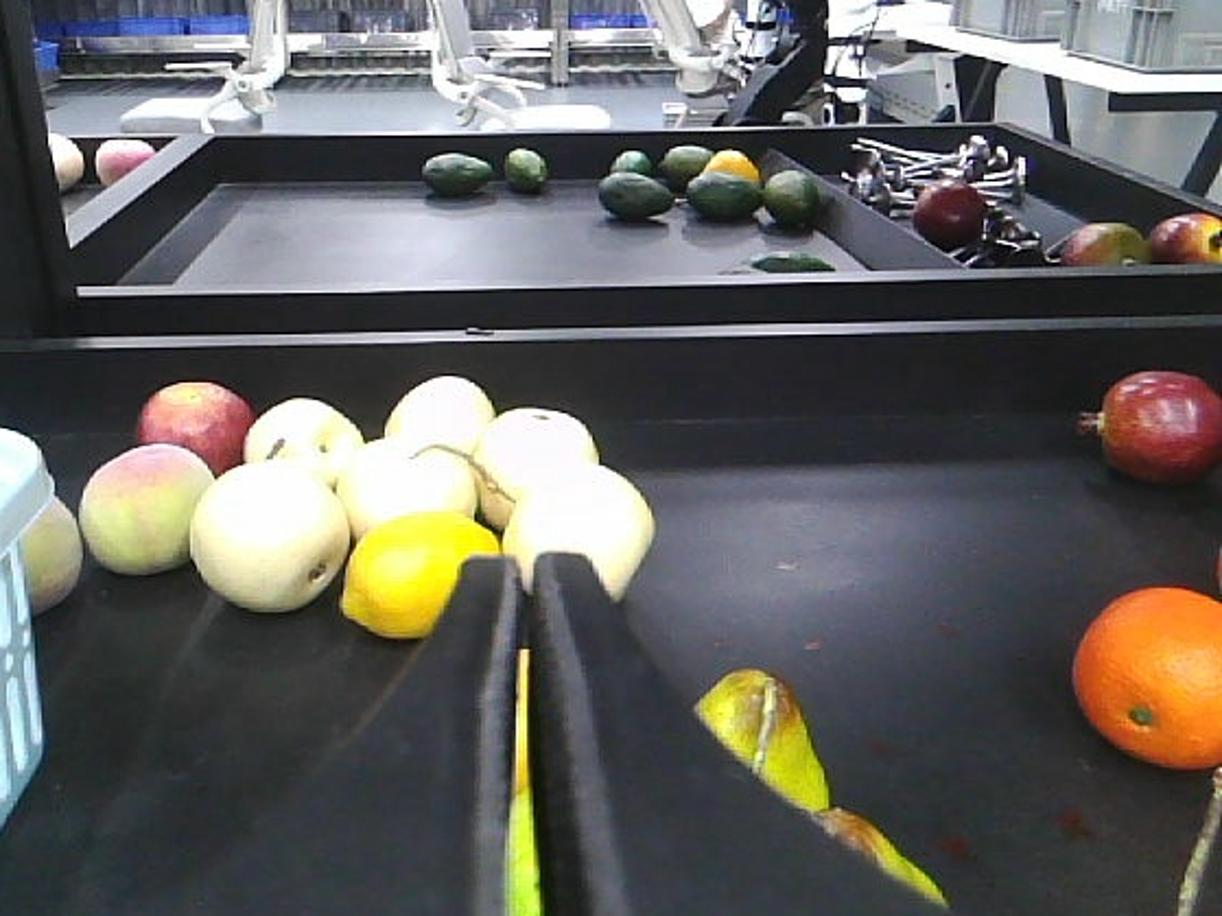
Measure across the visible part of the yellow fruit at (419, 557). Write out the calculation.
Physical size ≈ 7.6 cm
Edge pixels: (363, 624), (456, 513)
Size in the image = √((456 - 363)² + (624 - 513)²) = 145 px
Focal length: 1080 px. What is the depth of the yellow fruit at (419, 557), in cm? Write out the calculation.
Depth = focal length · physical size / size in the image = 1080 · 7.6 / 145 = 56.6 cm
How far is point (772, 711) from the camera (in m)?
0.411
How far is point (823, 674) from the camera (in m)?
0.559
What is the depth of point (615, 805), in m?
0.071
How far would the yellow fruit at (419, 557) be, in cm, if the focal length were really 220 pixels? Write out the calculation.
Depth = focal length · physical size / size in the image = 220 · 7.6 / 145 = 11.5 cm
